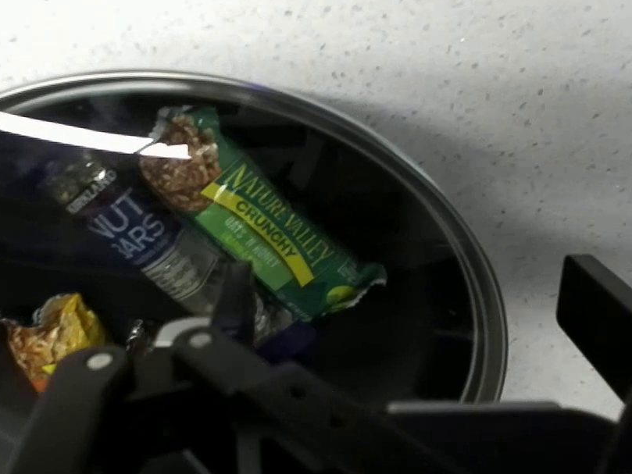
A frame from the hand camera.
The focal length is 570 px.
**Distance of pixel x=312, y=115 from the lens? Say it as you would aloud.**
Twenty centimetres

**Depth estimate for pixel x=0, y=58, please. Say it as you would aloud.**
Twenty-four centimetres

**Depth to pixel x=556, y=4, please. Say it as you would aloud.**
Twenty-five centimetres

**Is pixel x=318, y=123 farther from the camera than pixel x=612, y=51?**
No

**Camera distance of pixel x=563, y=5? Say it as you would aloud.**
Twenty-five centimetres

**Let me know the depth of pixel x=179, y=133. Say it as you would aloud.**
Twenty-four centimetres

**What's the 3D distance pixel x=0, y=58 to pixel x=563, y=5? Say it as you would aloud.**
Twenty-four centimetres

